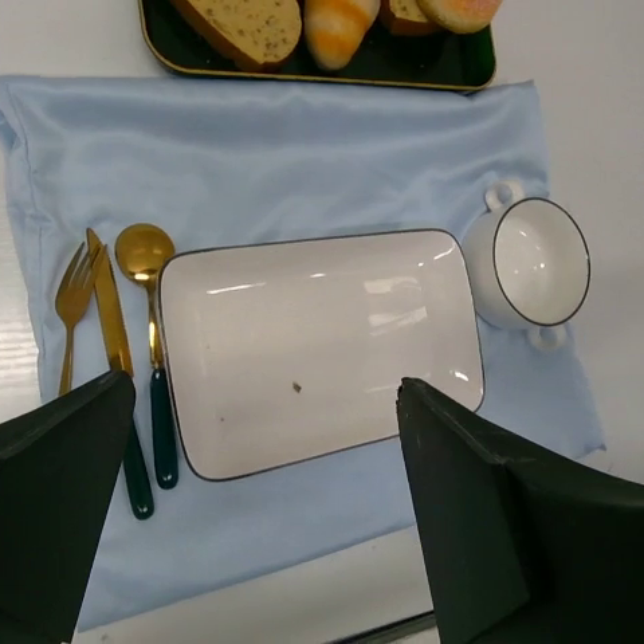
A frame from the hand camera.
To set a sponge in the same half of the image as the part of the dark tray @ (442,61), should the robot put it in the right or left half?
Right

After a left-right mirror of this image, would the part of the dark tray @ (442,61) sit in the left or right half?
Left

